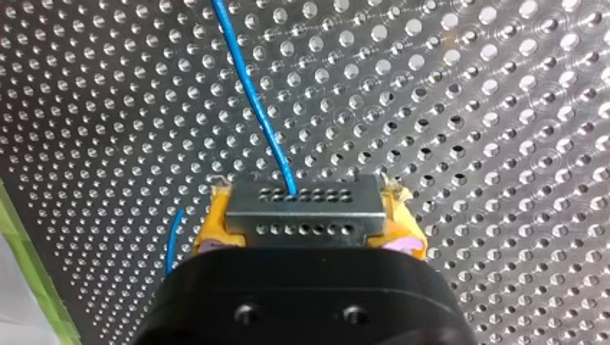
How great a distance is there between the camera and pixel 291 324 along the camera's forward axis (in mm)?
72

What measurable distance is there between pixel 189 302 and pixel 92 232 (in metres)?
0.400

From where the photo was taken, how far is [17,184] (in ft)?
1.406

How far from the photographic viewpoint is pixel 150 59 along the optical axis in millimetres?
320

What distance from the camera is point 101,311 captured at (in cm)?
48.8

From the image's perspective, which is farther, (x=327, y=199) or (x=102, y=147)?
(x=102, y=147)

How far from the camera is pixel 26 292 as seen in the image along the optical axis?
512mm

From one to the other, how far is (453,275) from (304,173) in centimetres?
13.5

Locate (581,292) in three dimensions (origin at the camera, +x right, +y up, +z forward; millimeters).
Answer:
(189, -74, 298)

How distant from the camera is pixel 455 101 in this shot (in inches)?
10.43

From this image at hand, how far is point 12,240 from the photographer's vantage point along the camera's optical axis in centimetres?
47.4

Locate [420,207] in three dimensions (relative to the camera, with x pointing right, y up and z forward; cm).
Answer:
(8.0, -1.6, 30.5)

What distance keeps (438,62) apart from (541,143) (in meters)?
0.079

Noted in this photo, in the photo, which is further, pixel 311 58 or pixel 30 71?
pixel 30 71

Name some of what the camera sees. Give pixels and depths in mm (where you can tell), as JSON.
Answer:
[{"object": "perforated table", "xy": [488, 108], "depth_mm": 261}, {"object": "blue cable", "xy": [256, 108]}, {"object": "connector", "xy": [288, 222], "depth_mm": 116}]

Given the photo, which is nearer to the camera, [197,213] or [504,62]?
[504,62]

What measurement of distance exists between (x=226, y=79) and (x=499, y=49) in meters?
0.177

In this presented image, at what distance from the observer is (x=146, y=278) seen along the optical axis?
435mm
